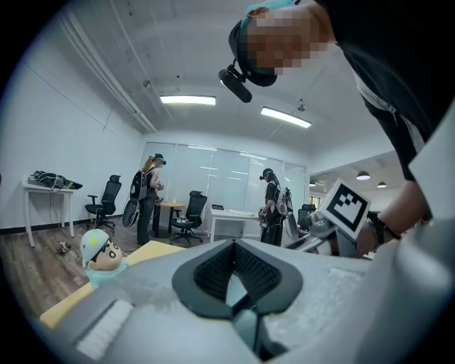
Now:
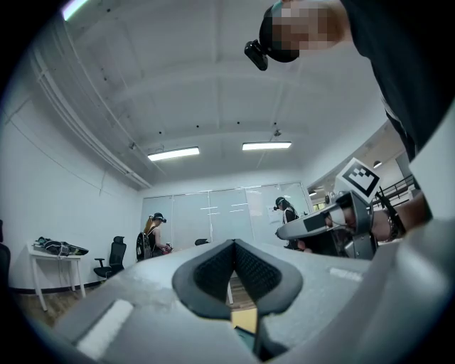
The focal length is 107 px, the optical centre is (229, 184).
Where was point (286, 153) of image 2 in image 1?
[303, 133]
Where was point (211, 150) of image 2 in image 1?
[228, 105]
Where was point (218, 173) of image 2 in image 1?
[228, 132]
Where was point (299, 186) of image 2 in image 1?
[303, 172]
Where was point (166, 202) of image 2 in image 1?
[169, 149]
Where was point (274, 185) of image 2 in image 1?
[279, 161]
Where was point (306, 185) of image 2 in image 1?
[310, 172]
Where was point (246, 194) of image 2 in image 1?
[250, 162]
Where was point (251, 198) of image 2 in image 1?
[253, 169]
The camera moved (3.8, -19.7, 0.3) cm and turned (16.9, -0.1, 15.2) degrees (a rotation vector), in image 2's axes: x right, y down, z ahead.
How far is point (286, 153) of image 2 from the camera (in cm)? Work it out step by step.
Same point in image 1: (303, 133)
Lens distortion: too large to triangulate
Depth ≈ 352.4 cm
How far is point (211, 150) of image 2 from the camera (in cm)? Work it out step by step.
Same point in image 1: (228, 105)
Lens distortion: too large to triangulate
Depth ≈ 307.1 cm
